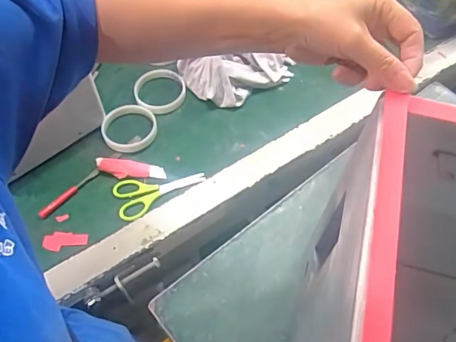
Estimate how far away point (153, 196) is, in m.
0.64
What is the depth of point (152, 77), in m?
0.73
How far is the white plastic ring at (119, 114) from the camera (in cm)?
69.3
